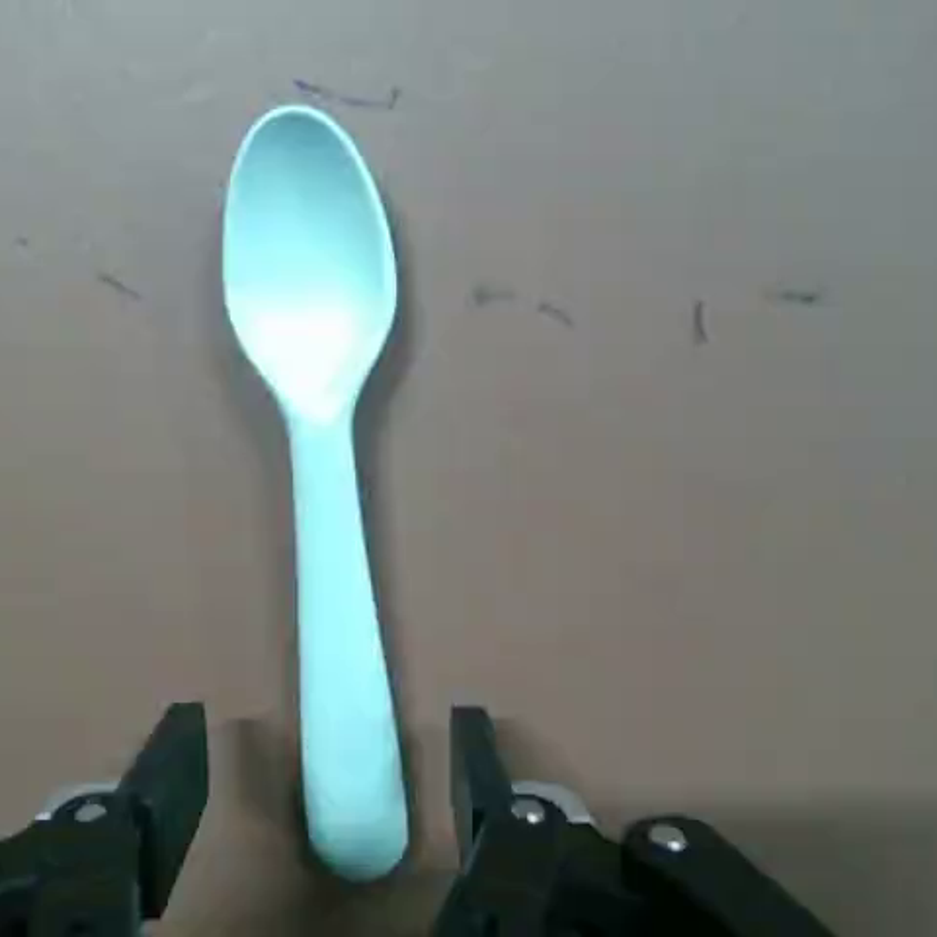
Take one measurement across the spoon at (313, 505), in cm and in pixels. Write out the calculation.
Actual size ≈ 14.7 cm
Endpoints: (305, 107), (321, 857)
Size in the image = √((321 − 305)² + (857 − 107)²) = 750 px
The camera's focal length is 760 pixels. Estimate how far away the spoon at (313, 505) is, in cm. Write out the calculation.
Depth = focal length × actual size / size in the image = 760 × 14.7 / 750 = 14.9 cm
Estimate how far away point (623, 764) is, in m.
0.157
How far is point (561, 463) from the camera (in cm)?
15.0
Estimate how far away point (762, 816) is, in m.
0.156
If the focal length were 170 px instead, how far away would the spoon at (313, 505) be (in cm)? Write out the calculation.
Depth = focal length × actual size / size in the image = 170 × 14.7 / 750 = 3.3 cm
